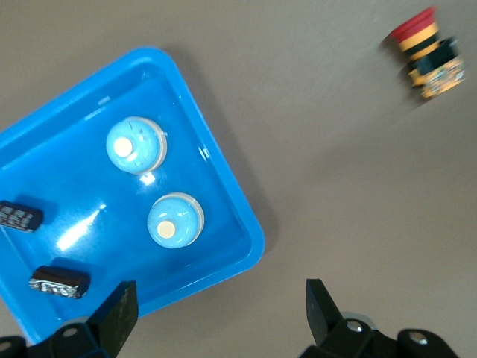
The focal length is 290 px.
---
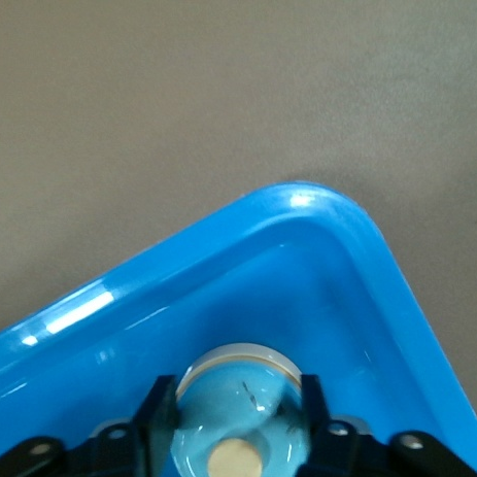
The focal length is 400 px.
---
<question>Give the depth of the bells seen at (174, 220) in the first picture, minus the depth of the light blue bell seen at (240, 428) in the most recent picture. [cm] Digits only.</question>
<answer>16.8</answer>
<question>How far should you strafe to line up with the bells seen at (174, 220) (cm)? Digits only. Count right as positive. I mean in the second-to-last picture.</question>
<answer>-5.9</answer>
